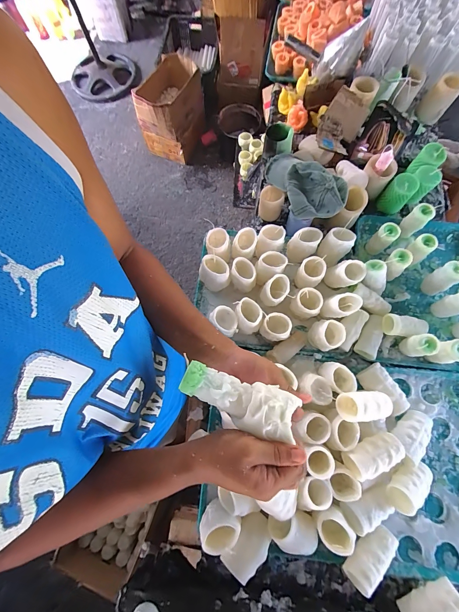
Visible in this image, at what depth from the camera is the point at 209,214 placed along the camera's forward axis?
161.7 cm

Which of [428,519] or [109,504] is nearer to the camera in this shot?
[109,504]

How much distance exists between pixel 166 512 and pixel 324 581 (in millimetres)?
601

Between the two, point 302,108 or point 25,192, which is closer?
point 25,192

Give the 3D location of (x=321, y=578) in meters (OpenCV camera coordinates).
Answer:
(0.198, 0.590, 0.597)

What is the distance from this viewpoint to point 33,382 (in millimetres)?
241

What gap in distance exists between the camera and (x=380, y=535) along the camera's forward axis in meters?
0.572

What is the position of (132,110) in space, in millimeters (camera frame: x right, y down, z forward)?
(-623, -1247, 1772)

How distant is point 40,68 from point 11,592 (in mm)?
1789

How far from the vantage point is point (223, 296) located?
774 millimetres

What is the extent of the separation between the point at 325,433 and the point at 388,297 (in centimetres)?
43.3

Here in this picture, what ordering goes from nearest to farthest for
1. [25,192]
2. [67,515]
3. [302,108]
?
[25,192] < [67,515] < [302,108]

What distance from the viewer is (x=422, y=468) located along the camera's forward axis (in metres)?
0.614

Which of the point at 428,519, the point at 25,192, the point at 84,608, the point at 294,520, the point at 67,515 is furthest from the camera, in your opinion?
the point at 84,608

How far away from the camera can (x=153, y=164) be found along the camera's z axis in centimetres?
170.3

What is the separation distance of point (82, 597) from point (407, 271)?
1736 millimetres

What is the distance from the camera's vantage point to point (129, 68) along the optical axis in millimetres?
1842

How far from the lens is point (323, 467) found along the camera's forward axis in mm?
560

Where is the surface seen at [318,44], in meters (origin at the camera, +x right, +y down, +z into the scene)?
(0.288, -0.844, 0.901)

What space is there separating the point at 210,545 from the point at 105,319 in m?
0.515

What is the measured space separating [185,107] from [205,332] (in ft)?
5.292

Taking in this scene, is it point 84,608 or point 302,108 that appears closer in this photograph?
point 302,108

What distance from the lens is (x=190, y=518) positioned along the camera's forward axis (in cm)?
90.5
